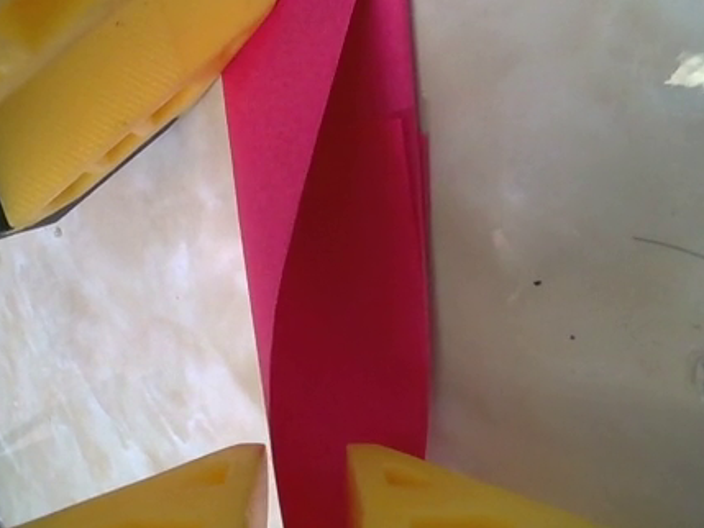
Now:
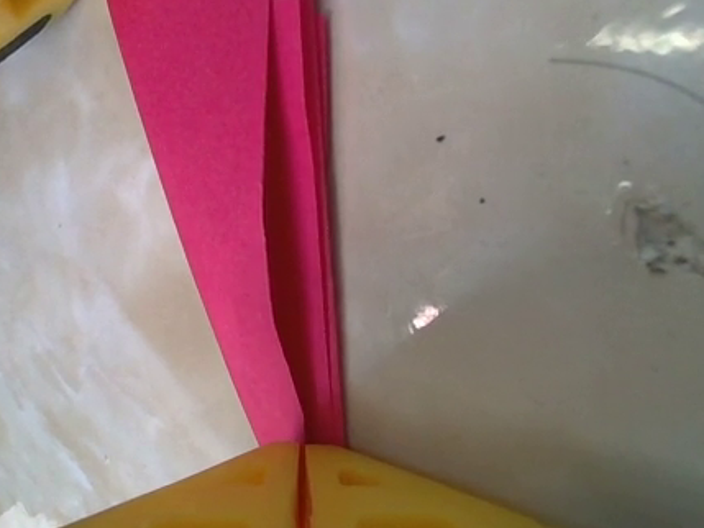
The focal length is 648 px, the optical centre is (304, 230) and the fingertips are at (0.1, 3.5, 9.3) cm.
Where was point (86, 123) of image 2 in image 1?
[209, 218]
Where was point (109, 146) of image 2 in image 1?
[230, 241]
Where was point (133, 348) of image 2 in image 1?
[243, 411]
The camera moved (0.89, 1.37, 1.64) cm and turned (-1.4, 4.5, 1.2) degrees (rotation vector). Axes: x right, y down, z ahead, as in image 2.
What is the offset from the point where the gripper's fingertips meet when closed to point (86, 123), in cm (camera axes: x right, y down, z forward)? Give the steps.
In image 1: (209, 218)
Lens distortion: small
With the camera's turn undone = (209, 218) rotated by (1.4, -4.5, -1.2) degrees = (156, 204)
Parallax in y = 204 - 123 = 81 px
Pixels from centre = 204 - 230 = -26 px
Depth = (focal length * move down - pixels from centre * move ahead) / parallax = (648 * 1.37 - (-26) * 1.64) / 81 = (887.76 - (-42.64)) / 81 = 930.4 / 81 = 11.5 cm
Right of the camera = (x - centre x) * depth / focal length = (86 - 304) * 11.5 / 648 = -3.9 cm
Down from the camera = (y - centre y) * depth / focal length = (123 - 230) * 11.5 / 648 = -1.9 cm
Offset = (right, down, depth) - fingertips = (-3.9, -1.9, 11.5) - (0.1, 3.5, 9.3) = (-4.0, -5.4, 2.2) cm
Would closing now pinch that exact spot? no
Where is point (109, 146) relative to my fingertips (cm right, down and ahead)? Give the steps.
In image 1: (230, 241)
Lens distortion: small
With the camera's turn undone = (230, 241) rotated by (1.4, -4.5, -1.2) degrees = (178, 227)
Parallax in y = 227 - 146 = 81 px
Pixels from centre = 227 - 230 = -3 px
Depth = (focal length * move down - pixels from centre * move ahead) / parallax = (648 * 1.37 - (-3) * 1.64) / 81 = (887.76 - (-4.92)) / 81 = 892.68 / 81 = 11.0 cm
Right of the camera = (x - centre x) * depth / focal length = (109 - 304) * 11.0 / 648 = -3.3 cm
Down from the camera = (y - centre y) * depth / focal length = (146 - 230) * 11.0 / 648 = -1.4 cm
Offset = (right, down, depth) - fingertips = (-3.3, -1.4, 11.0) - (0.1, 3.5, 9.3) = (-3.4, -4.9, 1.7) cm
Would closing now pinch that exact spot? no
